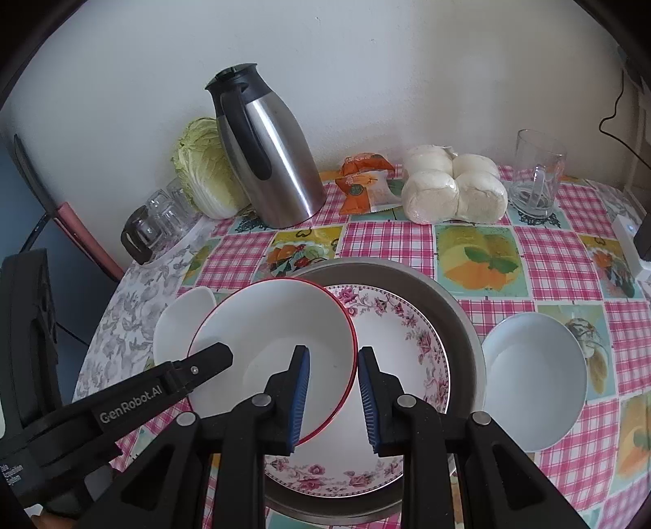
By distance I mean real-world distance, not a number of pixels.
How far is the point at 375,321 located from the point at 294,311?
91 millimetres

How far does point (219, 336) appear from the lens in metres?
0.152

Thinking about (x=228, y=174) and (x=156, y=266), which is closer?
(x=228, y=174)

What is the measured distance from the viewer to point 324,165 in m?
0.528

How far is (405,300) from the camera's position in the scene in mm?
205

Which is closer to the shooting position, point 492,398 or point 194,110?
point 492,398

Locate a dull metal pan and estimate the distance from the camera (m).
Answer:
(461, 322), 0.168 m

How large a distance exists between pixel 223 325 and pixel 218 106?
0.306m

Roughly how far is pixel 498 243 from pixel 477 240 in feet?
0.099

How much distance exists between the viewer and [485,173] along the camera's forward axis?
257mm

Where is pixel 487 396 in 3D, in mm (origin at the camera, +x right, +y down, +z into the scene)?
(132, 104, 152)

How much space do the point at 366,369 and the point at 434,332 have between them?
0.329ft

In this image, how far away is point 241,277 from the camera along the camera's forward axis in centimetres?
36.1

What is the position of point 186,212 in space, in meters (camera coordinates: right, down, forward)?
(-0.320, -0.127, 0.509)

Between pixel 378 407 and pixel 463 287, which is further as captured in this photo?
pixel 463 287

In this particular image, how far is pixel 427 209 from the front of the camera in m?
0.299

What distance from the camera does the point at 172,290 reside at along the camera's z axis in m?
0.409

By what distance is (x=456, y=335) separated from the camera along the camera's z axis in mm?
165
